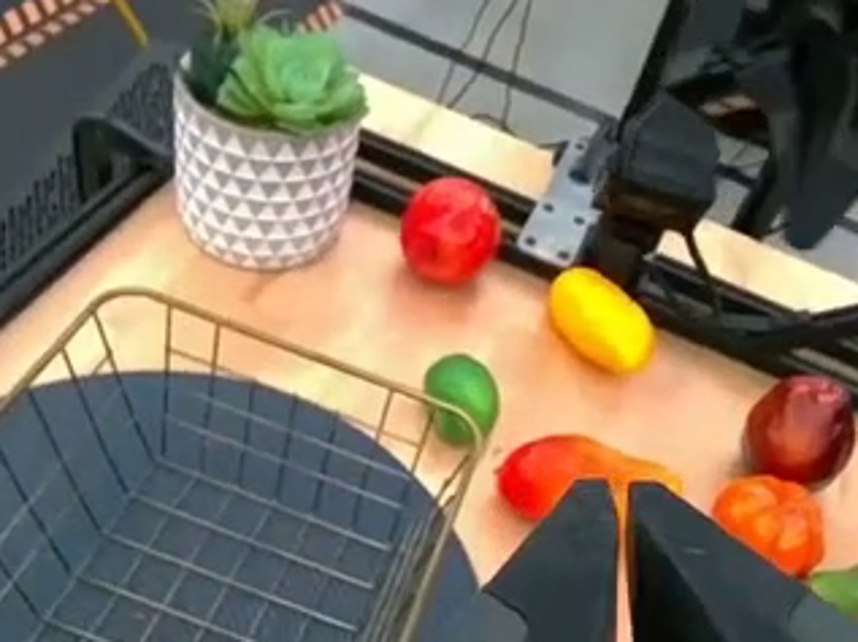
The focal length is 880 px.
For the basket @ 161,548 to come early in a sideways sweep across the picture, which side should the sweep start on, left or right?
left

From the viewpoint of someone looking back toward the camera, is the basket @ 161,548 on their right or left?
right

